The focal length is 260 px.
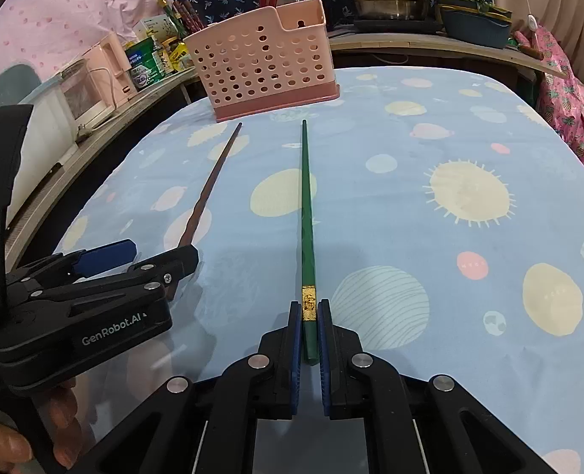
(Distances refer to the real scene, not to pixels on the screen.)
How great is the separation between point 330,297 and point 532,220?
0.146 m

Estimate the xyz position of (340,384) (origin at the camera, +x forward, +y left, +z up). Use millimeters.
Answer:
(67, -14, -43)

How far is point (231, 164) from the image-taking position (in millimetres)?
250

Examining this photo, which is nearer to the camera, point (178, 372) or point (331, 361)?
point (331, 361)

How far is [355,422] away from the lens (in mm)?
89

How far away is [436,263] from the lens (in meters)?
0.126

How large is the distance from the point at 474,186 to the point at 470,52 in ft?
1.873

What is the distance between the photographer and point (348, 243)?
0.152 m

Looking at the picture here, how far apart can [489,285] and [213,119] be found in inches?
16.12

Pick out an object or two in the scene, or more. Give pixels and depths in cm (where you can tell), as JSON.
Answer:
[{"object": "green chopstick", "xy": [307, 224], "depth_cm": 16.5}, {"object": "blue basin", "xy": [475, 24]}, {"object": "brown chopstick", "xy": [210, 184], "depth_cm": 23.5}]

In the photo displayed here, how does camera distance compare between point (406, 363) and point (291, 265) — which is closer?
point (406, 363)

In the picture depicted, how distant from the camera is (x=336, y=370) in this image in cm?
7.2

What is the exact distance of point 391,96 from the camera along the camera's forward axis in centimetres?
28.1

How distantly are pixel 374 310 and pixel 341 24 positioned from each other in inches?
49.35

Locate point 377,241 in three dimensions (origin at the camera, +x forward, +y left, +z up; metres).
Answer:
(0.147, -0.050, -0.003)

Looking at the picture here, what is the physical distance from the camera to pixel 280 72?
291 mm

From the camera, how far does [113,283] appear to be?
9.2 centimetres

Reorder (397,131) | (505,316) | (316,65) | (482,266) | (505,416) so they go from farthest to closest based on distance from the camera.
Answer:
(316,65) → (397,131) → (482,266) → (505,316) → (505,416)
